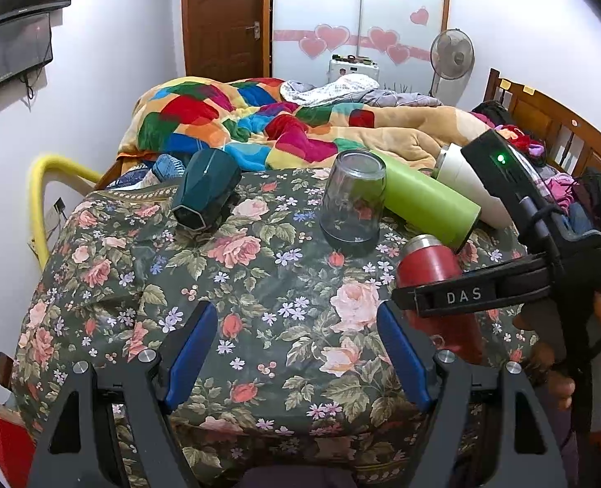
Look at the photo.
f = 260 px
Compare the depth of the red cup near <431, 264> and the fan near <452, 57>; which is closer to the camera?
red cup
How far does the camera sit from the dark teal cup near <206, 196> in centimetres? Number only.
26.8
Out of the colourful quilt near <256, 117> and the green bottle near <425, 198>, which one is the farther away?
colourful quilt
